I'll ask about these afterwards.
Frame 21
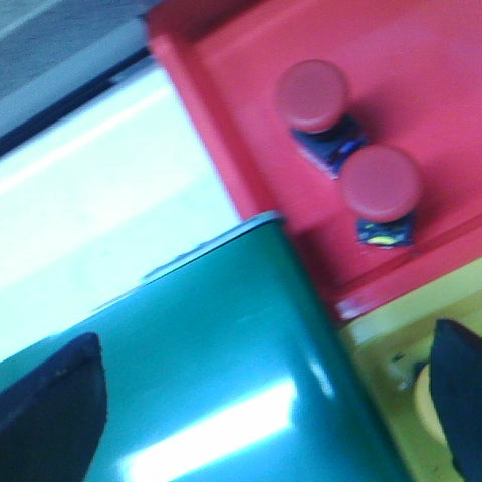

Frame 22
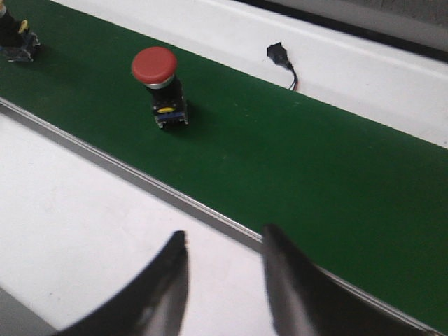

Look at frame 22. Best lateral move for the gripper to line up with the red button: left.
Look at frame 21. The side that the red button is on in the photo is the right.
